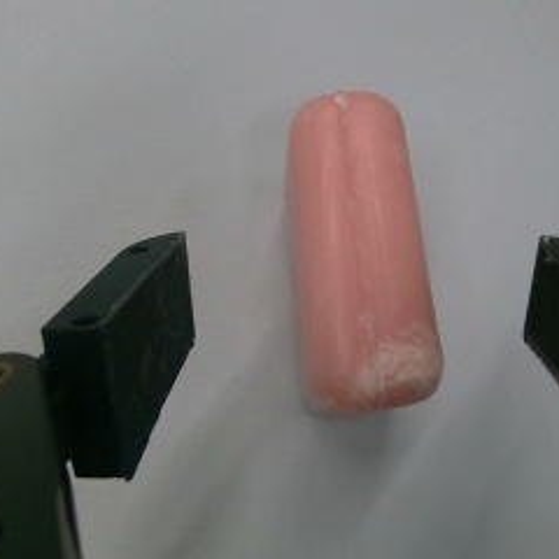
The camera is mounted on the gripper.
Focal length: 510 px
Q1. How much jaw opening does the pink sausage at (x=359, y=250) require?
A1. 32 mm

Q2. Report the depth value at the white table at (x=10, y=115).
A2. 173 mm

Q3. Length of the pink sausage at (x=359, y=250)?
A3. 79 mm

